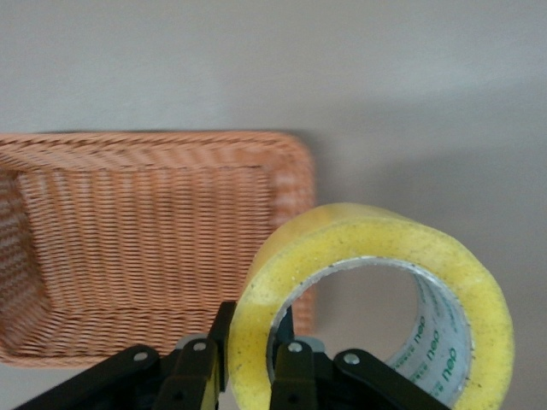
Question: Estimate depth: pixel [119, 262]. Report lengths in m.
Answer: About 0.380 m

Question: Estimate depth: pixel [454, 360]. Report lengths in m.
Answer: About 0.137 m

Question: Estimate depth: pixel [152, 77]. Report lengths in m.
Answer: About 0.330 m

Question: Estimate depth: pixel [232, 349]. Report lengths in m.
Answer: About 0.129 m

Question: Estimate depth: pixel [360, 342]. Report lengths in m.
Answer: About 0.411 m

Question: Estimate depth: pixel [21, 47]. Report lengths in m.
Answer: About 0.323 m

